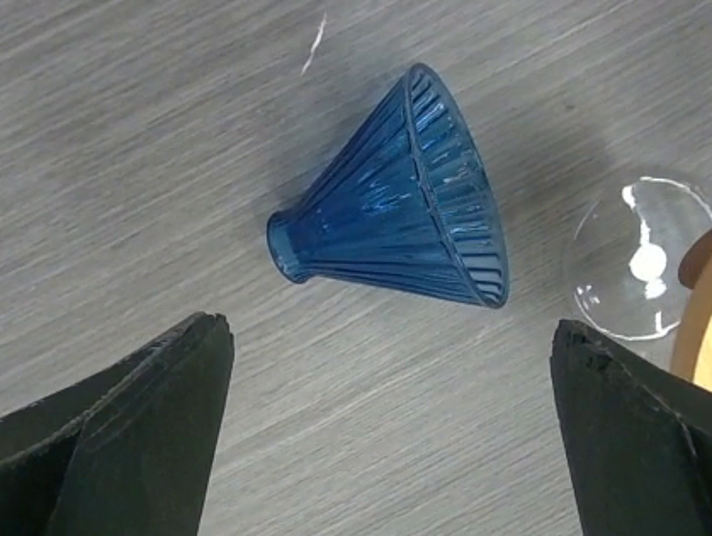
Work out which of the spot at 252,38 and the spot at 323,444 is closer to the camera. Reply in plain English. Should be the spot at 252,38.
How much farther from the camera is the spot at 461,467 than the spot at 333,41? Reply in plain English. It's 49 mm deeper.
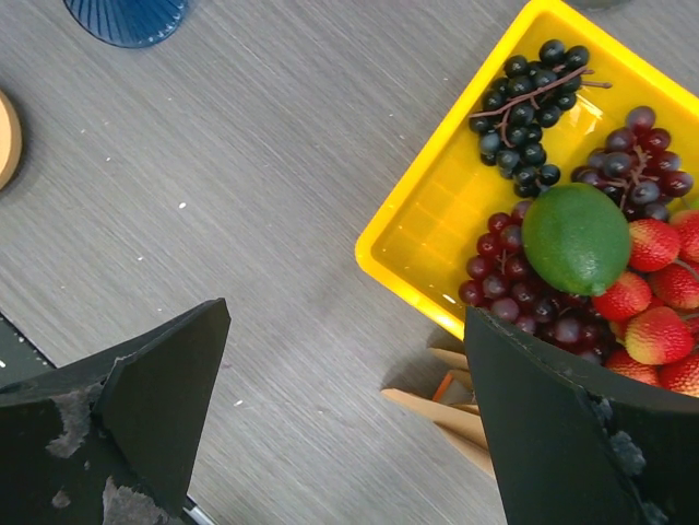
Work out which of the spot at 34,352 and the spot at 650,174 is closer to the camera. Reply in plain English. Should be the spot at 650,174.
How much farther from the camera is the spot at 364,69 than the spot at 454,331? Reply in plain English. It's 58 mm deeper.
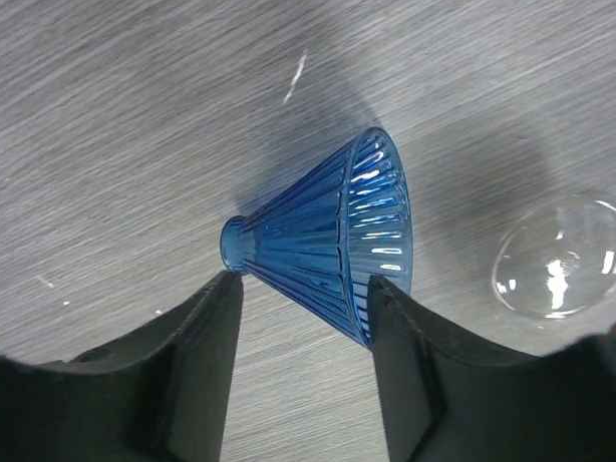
Work out which of the spot at 137,455 and the spot at 471,109 is closer to the camera. Reply in plain English. Should be the spot at 137,455.
How much farther from the camera is the spot at 366,404 than the spot at 29,165? Reply in plain English. It's 78 mm deeper.
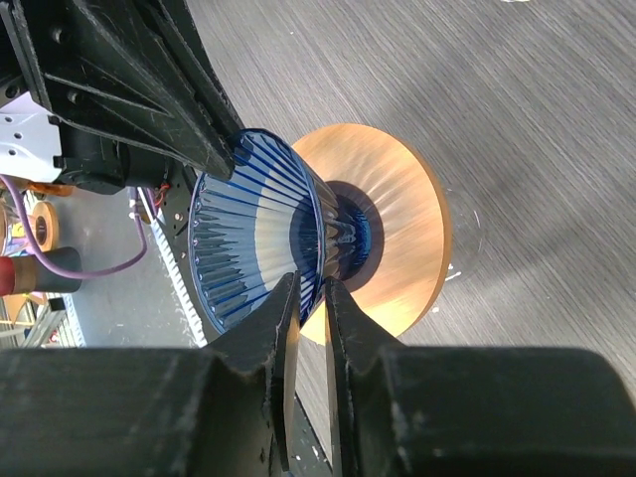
Work out which of the spot at 429,186 and the spot at 569,170 is closer to the camera. Reply in plain English. Should be the spot at 429,186.
How much farther from the camera is the spot at 34,118 than the spot at 150,106? Reply in plain English. It's 246 mm deeper.
